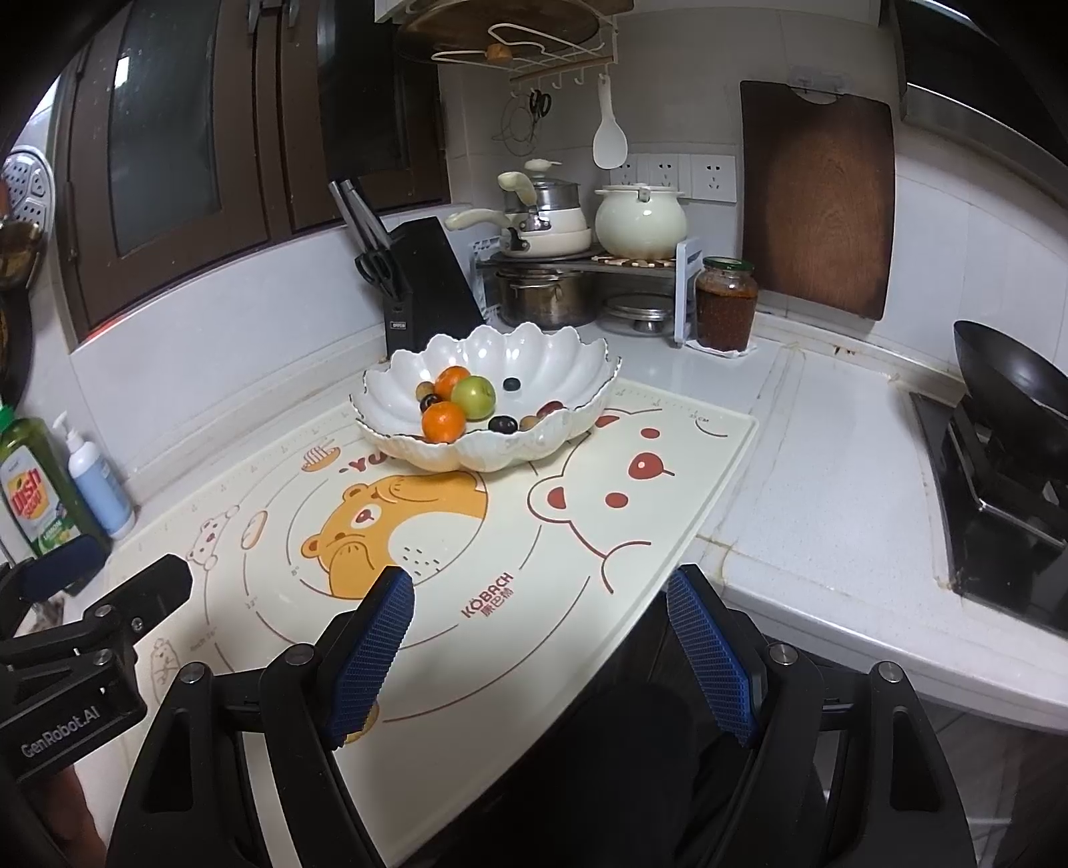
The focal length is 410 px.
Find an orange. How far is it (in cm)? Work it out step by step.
Location: (442, 423)
Edges: (422, 422), (465, 422)
Size in pixels = 465 - 422 = 43 px
Physical size ≈ 4.5 cm
Distance = focal length * physical size / size in pixels = 410 * 4.5 / 43 = 42.9 cm
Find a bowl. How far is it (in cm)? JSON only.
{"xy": [555, 360], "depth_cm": 51.2}
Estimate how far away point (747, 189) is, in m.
0.523
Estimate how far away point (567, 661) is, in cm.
22.8
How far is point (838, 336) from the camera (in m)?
0.568
